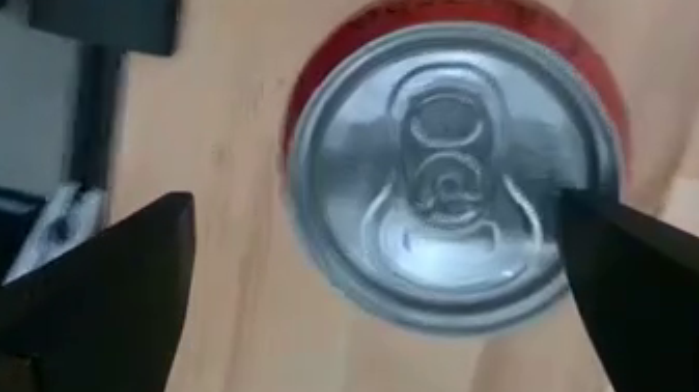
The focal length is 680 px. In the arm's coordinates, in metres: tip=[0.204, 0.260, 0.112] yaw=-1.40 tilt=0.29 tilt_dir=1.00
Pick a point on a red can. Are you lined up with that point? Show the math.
Red can: pixel (453, 171)
Going straight down, the gripper lands at: (388, 212)
Error right in the image: about 0.009 m
Error up in the image: about 0.008 m
Image right, in the arm's axes = (cos(yaw), sin(yaw)) = (cos(-1.40), sin(-1.40)) = (0.170, -0.985)
Image up, in the arm's axes = (-sin(yaw), cos(yaw)) = (0.985, 0.170)
Move = error right * image right + error up * image up = 0.009 * (0.170, -0.985) + 0.008 * (0.985, 0.170) = (0.009, -0.008) m
Target = tip + move = (0.204, 0.260) + (0.009, -0.008) = (0.213, 0.252) m
Length of the move = sqrt(0.009^2 + (-0.008)^2) = 0.012 m
Lined up (within 0.02 m)? 0.012 < 0.02, so yes
